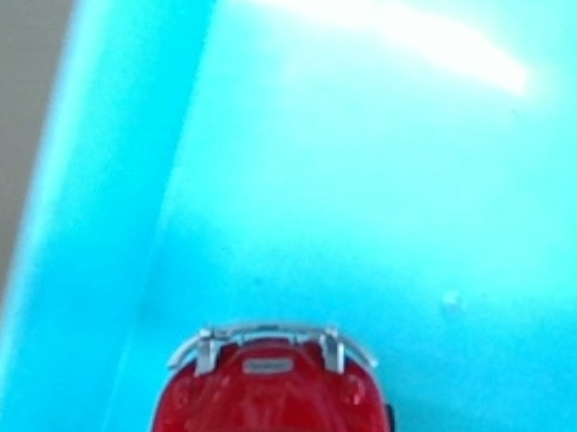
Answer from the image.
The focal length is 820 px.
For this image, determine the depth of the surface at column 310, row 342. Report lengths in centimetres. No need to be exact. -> It's about 18 centimetres away.
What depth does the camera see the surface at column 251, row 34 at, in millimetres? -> The surface at column 251, row 34 sits about 285 millimetres away.
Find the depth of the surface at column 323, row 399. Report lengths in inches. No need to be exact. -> 6 inches.
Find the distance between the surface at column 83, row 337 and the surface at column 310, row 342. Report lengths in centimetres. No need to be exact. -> Around 10 centimetres, point to point.
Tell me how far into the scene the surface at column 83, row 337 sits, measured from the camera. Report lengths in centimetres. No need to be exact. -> It's about 25 centimetres away.
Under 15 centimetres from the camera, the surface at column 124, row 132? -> no
